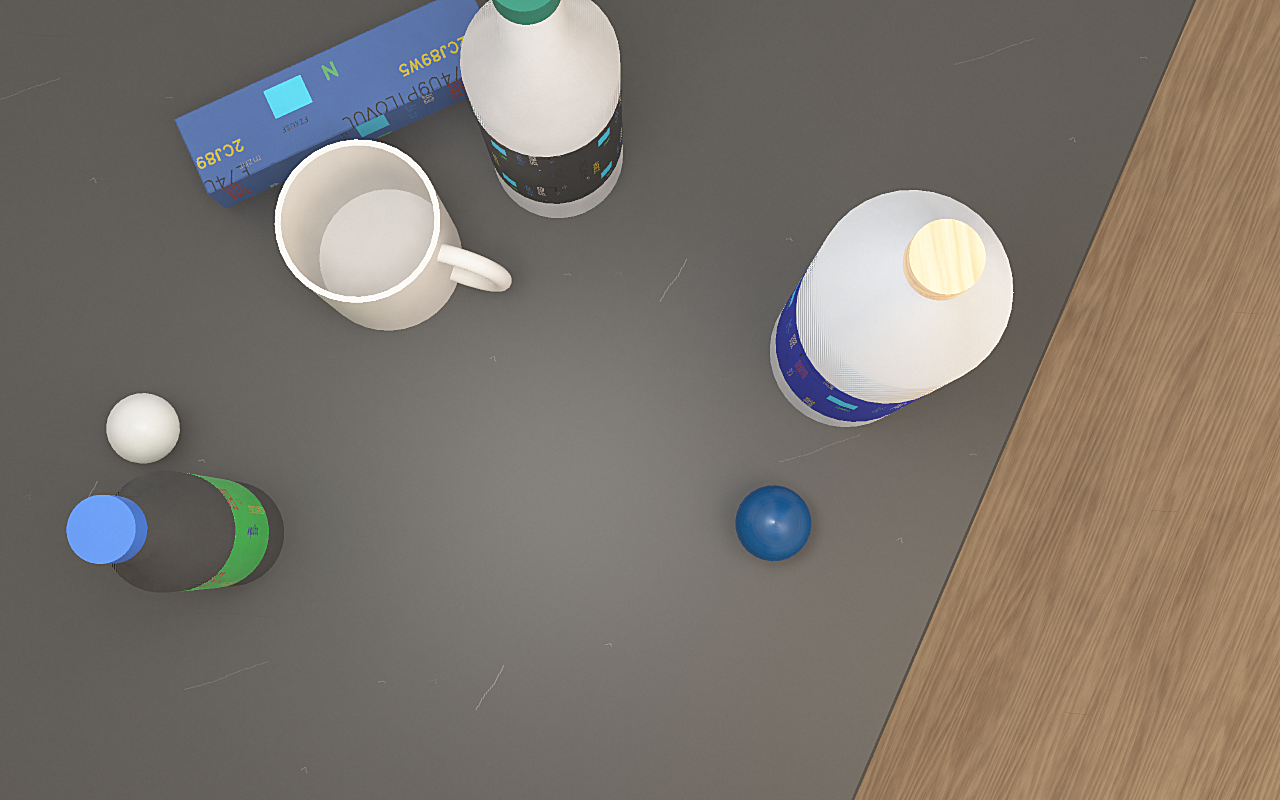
- measured depth of the bottle at column 180, row 532: 76.6 centimetres.
- camera depth of the mug at column 375, row 236: 94.9 centimetres.
- the surface at column 1117, row 217 depth: 187.5 centimetres.
- farther from viewpoint the surface at column 508, row 78 vs the ball at column 773, row 523: The ball at column 773, row 523.
- the surface at column 276, row 643 depth estimate: 93.2 centimetres.
- the surface at column 1043, row 249 depth estimate: 95.4 centimetres.
- camera-to-surface at column 523, row 204 distance: 94.3 centimetres.
- est. distance the ball at column 773, row 523 to the bottle at column 180, row 532: 31.7 centimetres.
